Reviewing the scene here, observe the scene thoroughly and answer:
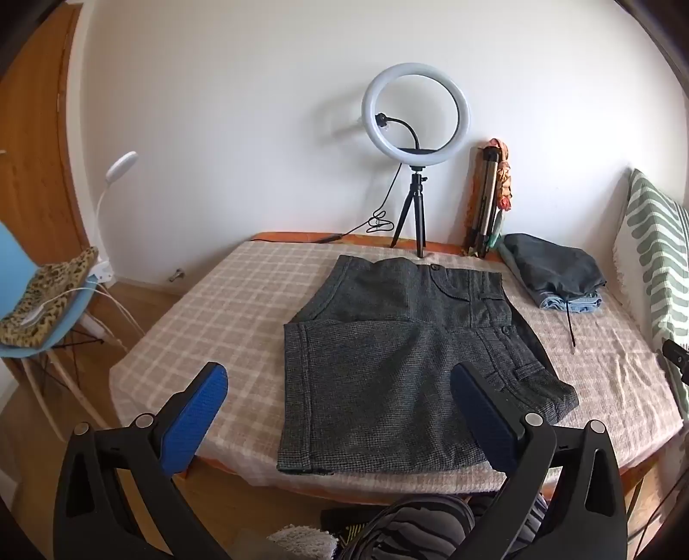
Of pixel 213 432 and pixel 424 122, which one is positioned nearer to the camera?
pixel 213 432

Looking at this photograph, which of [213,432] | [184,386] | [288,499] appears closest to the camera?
[213,432]

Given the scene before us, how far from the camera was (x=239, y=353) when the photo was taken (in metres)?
0.390

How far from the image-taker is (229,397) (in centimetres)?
31.8

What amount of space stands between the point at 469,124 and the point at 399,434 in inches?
24.33

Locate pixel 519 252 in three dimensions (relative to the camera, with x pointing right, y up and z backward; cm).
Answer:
(45.3, 8.5, -55.6)

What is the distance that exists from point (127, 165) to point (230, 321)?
0.449 metres

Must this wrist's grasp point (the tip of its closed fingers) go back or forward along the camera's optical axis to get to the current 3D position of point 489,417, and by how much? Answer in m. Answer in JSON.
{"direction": "back", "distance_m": 0.062}

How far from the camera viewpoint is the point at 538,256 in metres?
0.537

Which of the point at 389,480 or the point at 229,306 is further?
the point at 229,306

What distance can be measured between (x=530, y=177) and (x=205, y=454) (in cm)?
93.9

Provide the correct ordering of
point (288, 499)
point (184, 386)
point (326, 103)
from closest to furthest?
point (184, 386), point (288, 499), point (326, 103)

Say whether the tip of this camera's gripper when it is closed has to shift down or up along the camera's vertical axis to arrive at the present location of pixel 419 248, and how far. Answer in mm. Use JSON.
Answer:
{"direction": "up", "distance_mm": 128}

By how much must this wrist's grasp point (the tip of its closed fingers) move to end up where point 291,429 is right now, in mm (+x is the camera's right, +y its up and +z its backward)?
(-53, -121, -126)

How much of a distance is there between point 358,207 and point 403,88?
0.366m

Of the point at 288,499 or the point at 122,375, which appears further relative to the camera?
the point at 288,499

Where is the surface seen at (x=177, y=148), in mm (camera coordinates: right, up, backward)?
(-591, 500, -739)

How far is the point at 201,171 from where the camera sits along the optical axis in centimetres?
77.5

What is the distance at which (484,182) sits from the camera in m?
0.568

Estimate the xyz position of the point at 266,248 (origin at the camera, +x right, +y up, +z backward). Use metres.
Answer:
(-0.206, 0.105, -0.719)

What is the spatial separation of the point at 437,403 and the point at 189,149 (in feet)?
3.304

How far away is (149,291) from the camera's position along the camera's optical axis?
119.6 cm

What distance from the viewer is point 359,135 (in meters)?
0.624

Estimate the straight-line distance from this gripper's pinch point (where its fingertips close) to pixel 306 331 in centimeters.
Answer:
25.6

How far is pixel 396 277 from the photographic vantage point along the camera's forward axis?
497 millimetres

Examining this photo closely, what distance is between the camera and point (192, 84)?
1.940ft

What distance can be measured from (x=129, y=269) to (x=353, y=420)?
61.66 inches
